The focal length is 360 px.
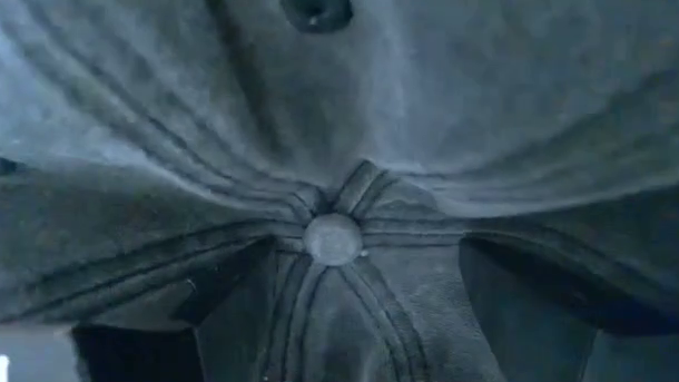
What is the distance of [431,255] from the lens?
101mm

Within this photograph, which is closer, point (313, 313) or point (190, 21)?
point (190, 21)

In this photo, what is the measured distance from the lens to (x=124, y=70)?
0.079 meters

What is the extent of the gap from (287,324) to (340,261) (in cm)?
2.8

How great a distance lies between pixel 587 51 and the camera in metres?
0.074

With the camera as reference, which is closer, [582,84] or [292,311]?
[582,84]

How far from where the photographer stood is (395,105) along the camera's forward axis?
0.276 feet

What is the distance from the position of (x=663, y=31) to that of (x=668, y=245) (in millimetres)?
51

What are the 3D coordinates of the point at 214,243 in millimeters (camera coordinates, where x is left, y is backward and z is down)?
(34, -98, 14)

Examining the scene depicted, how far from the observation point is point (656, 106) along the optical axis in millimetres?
78

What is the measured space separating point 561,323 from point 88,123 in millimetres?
109

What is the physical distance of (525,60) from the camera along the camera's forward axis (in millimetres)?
76

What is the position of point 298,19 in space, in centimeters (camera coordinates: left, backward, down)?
(0.9, -7.9, -3.8)

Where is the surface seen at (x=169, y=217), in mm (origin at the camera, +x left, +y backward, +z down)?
(46, -98, 7)

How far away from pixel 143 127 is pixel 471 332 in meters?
0.103

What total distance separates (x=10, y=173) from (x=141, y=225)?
3.4 centimetres

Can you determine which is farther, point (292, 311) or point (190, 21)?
point (292, 311)

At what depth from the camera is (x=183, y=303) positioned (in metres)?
0.065

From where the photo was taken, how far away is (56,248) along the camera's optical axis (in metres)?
0.092

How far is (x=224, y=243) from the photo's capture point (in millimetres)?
98

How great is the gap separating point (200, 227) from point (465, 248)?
0.244ft
